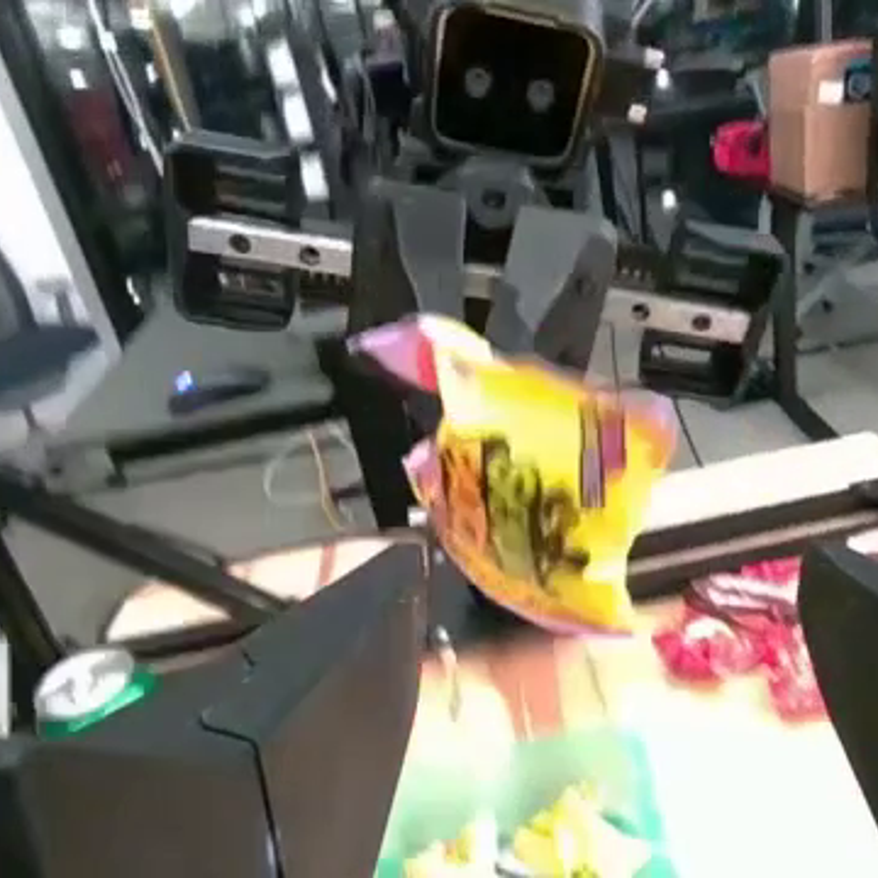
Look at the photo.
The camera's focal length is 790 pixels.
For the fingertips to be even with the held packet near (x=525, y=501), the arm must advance 3 centimetres.
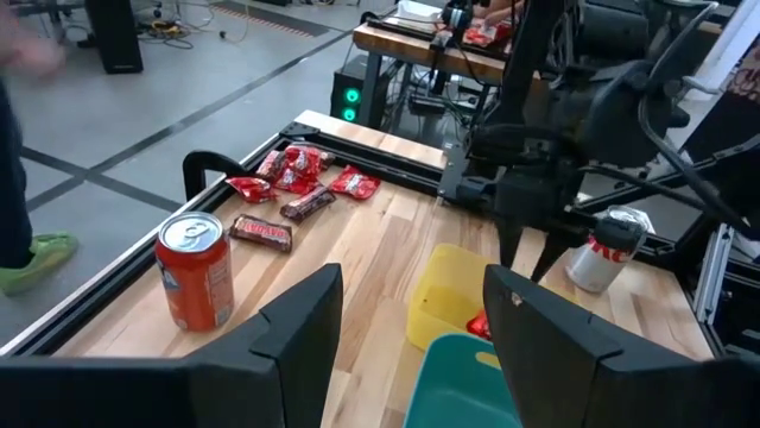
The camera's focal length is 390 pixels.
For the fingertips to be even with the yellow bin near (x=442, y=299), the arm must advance 35 centimetres.
